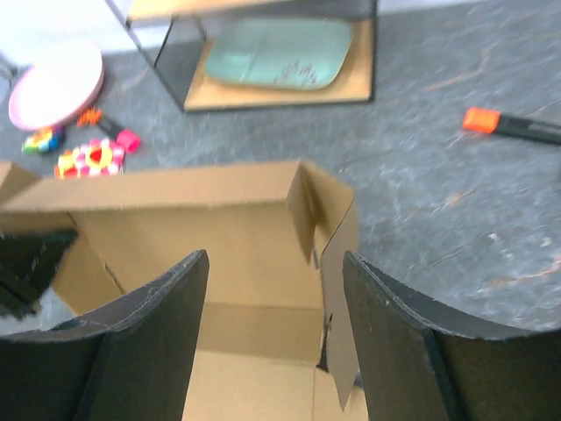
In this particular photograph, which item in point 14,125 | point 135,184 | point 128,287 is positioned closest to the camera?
point 135,184

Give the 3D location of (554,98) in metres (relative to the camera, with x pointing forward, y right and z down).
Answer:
(0.408, 0.331, -0.135)

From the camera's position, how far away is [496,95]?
1.407 ft

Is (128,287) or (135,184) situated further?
(128,287)

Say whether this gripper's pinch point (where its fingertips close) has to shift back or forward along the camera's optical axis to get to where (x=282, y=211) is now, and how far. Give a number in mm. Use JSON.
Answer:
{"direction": "forward", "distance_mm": 153}

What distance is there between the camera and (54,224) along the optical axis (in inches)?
13.14

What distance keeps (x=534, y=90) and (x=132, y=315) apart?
1.694 feet

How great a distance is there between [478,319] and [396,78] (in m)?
0.469

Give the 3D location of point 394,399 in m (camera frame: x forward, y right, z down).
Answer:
(0.084, 0.029, 0.047)

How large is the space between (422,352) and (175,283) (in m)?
0.071

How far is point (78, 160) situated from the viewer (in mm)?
525

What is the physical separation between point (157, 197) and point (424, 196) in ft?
0.965

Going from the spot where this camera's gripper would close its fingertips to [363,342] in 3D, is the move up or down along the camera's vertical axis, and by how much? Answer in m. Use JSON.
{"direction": "down", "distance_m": 0.023}

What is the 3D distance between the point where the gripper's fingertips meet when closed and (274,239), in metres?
0.177

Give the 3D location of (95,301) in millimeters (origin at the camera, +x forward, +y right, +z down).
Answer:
(378, -203, 100)

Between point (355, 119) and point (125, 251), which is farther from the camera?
point (355, 119)

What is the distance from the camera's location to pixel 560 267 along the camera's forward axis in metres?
0.331

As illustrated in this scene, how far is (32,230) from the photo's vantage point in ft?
1.047

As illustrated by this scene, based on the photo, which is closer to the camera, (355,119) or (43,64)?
(355,119)

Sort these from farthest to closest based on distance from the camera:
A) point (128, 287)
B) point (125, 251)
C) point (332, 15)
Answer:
point (332, 15)
point (128, 287)
point (125, 251)

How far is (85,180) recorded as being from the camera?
0.316 m

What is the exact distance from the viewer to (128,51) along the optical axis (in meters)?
0.668

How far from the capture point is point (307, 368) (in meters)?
0.348

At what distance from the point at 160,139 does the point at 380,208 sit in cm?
35.3

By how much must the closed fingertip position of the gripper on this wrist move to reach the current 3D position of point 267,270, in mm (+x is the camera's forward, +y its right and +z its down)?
(204, -9, 40)

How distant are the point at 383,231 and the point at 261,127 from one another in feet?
0.760

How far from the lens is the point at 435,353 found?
62 mm
